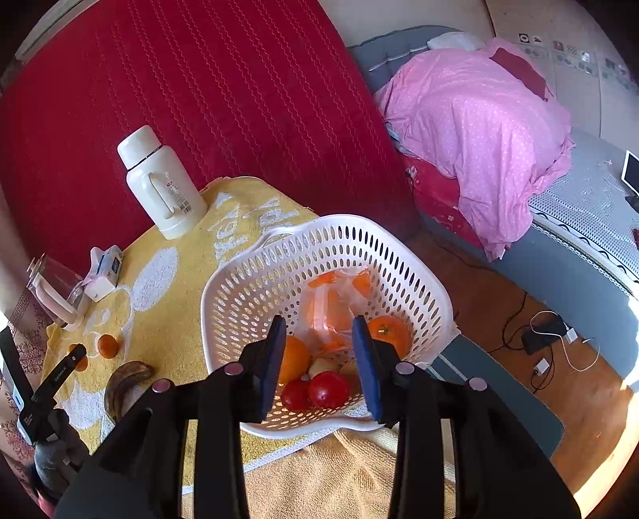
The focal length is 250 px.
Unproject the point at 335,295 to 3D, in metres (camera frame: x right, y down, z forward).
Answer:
(0.015, 0.026, 0.187)

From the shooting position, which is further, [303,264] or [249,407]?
[303,264]

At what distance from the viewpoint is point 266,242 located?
23.1 centimetres

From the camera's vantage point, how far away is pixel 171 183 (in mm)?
400

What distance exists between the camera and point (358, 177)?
1.005 metres

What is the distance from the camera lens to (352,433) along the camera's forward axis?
0.471 ft

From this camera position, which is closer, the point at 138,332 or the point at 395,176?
the point at 138,332

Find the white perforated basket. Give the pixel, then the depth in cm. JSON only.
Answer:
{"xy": [247, 272], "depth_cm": 22.5}

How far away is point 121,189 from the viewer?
0.668m

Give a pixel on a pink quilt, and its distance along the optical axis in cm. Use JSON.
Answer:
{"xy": [479, 132], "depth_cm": 64.3}

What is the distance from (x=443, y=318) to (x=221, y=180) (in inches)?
23.37

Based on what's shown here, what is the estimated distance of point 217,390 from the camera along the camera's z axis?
0.063m

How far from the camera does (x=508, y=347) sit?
2.215 feet

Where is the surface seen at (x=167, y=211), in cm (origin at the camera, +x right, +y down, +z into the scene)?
(-27.7, -9.3, 39.2)

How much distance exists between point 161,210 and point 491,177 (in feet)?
3.240

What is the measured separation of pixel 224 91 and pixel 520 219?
1175 mm

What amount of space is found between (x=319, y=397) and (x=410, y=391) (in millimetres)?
99

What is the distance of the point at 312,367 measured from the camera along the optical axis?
177mm

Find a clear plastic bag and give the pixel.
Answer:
(331, 311)

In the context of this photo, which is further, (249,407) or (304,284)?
(304,284)
